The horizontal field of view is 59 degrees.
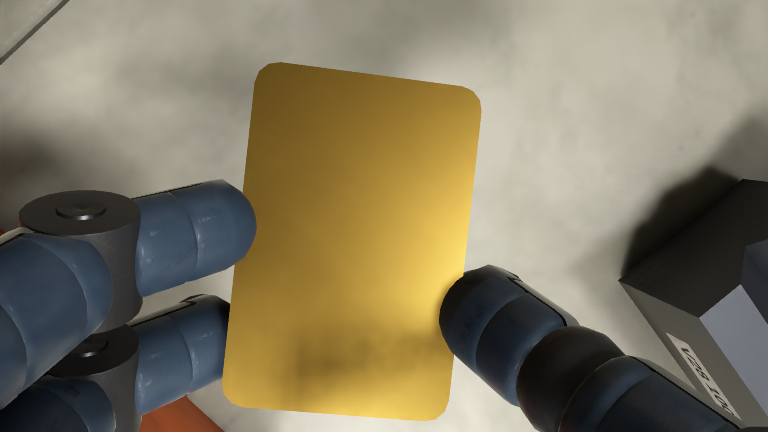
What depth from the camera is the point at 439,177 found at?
121mm

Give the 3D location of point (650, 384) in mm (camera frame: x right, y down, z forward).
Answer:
(36, 23, 93)

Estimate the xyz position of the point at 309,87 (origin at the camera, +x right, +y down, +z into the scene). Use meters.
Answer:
(-0.013, -0.022, 0.118)

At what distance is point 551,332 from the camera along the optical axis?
0.107 metres

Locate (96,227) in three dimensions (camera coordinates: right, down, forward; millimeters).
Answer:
(-40, 2, 94)

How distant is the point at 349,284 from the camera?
0.394 feet

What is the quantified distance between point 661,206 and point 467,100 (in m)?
0.156

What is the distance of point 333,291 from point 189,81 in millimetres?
127

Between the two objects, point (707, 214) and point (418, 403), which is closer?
point (418, 403)

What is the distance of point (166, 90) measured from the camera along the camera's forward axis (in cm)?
22.0

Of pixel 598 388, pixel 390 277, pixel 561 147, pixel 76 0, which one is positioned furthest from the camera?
pixel 561 147

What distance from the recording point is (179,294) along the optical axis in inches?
9.01

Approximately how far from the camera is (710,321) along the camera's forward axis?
0.203m

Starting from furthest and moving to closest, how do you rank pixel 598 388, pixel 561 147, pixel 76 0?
pixel 561 147
pixel 76 0
pixel 598 388

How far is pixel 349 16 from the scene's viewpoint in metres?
0.225

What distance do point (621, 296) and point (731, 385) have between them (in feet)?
0.155

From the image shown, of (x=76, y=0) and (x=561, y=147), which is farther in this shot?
(x=561, y=147)

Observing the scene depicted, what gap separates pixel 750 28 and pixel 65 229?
0.243m

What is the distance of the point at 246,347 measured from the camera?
0.118 meters

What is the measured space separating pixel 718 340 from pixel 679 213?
0.061 meters

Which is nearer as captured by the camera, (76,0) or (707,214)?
(76,0)

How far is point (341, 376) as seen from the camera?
0.120m

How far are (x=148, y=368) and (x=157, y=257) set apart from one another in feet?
0.067
